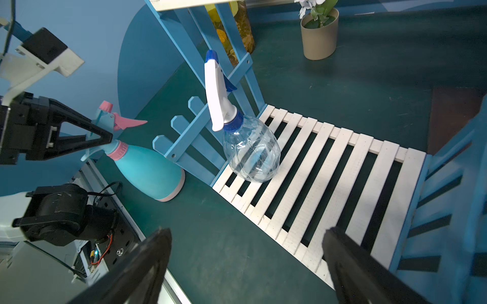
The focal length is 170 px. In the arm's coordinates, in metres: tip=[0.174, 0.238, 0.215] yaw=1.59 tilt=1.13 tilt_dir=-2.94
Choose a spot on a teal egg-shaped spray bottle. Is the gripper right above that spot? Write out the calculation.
Teal egg-shaped spray bottle: at (147, 171)
Going straight down, the gripper lands at: (292, 267)
Offset right in the picture ≈ -0.241 m
Offset up in the picture ≈ 0.143 m
Picture right, in the arm's axes = (cos(yaw), sin(yaw)) = (cos(1.59), sin(1.59)) = (-0.019, 1.000)
Picture up, in the arm's axes = (-sin(yaw), cos(yaw)) = (-1.000, -0.019)
Move = offset right · picture right + offset up · picture up = -0.241 · (-0.019, 1.000) + 0.143 · (-1.000, -0.019) = (-0.138, -0.244) m
Goal = tip + move = (0.174, 0.238) + (-0.138, -0.244) = (0.036, -0.006) m
Distance to move = √((-0.138)² + (-0.244)²) = 0.280 m
Lined up (within 0.02 m)? 0.280 ≥ 0.02, so no
